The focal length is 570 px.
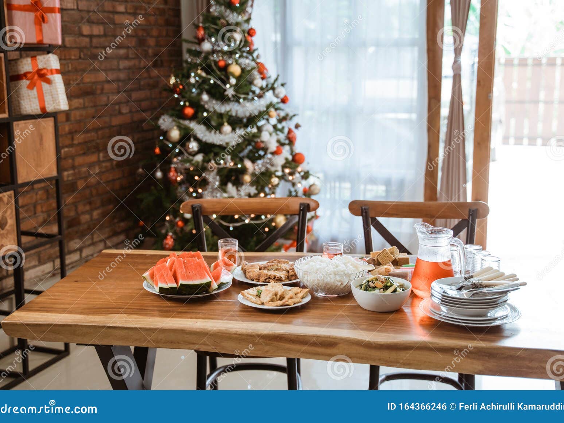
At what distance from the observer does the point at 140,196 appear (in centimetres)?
372

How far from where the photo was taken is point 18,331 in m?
1.42

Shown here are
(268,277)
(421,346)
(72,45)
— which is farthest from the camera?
(72,45)

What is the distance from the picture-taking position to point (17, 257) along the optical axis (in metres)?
2.57

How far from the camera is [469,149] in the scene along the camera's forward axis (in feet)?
12.0

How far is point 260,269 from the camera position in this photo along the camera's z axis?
5.64ft

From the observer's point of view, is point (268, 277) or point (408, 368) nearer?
point (408, 368)

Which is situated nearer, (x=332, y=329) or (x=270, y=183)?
(x=332, y=329)

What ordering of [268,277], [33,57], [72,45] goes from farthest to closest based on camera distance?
[72,45] > [33,57] > [268,277]

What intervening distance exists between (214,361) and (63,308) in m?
1.00

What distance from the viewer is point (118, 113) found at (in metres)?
3.88

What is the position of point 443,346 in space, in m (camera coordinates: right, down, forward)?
(0.36, 0.30, 1.26)

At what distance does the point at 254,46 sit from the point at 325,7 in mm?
579

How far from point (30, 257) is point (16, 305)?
2.42ft

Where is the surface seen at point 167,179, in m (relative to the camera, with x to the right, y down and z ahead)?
(-0.75, -0.21, 3.76)

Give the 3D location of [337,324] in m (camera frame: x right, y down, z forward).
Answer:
(0.14, 0.27, 1.38)

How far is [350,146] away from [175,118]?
1260mm

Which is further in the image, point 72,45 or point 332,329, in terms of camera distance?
point 72,45

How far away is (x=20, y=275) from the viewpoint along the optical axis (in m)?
2.64

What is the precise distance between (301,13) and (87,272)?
280cm

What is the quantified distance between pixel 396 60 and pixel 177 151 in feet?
5.17

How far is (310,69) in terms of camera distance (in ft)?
13.2

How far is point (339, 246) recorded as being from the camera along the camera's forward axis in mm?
1684
